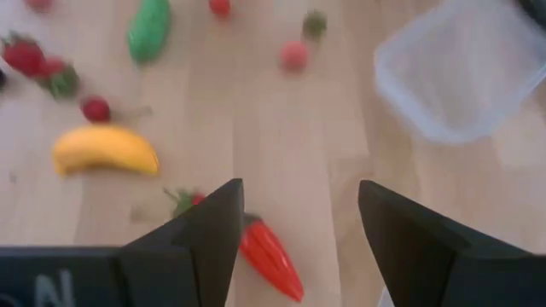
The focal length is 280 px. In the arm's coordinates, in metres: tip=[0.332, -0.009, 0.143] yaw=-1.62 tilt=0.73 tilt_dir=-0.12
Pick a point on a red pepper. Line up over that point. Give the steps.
Red pepper: at (262, 248)
Where the gripper would land: (274, 231)
Error right in the picture: about -0.010 m
Error up in the picture: about -0.014 m
Picture right, in the arm's axes = (cos(yaw), sin(yaw)) = (cos(-1.62), sin(-1.62)) = (-0.049, -0.999)
Picture up, in the arm's axes = (-sin(yaw), cos(yaw)) = (0.999, -0.049)
Move = error right * picture right + error up * picture up = -0.010 * (-0.049, -0.999) + (-0.014) * (0.999, -0.049) = (-0.013, 0.011) m
Target = tip + move = (0.332, -0.009) + (-0.013, 0.011) = (0.319, 0.002) m
Distance to move = sqrt((-0.013)^2 + 0.011^2) = 0.017 m
Lined up before the move (within 0.02 m)? 0.017 < 0.02, so yes
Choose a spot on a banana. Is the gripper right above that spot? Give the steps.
Banana: at (97, 145)
Where the gripper would land: (274, 231)
Error right in the picture: about -0.155 m
Error up in the picture: about 0.070 m
Picture right, in the arm's axes = (cos(yaw), sin(yaw)) = (cos(-1.62), sin(-1.62)) = (-0.049, -0.999)
Picture up, in the arm's axes = (-sin(yaw), cos(yaw)) = (0.999, -0.049)
Move = error right * picture right + error up * picture up = -0.155 * (-0.049, -0.999) + 0.070 * (0.999, -0.049) = (0.078, 0.151) m
Target = tip + move = (0.332, -0.009) + (0.078, 0.151) = (0.410, 0.142) m
Distance to move = sqrt(0.078^2 + 0.151^2) = 0.170 m
Lined up (within 0.02 m)? 0.170 >= 0.02, so no
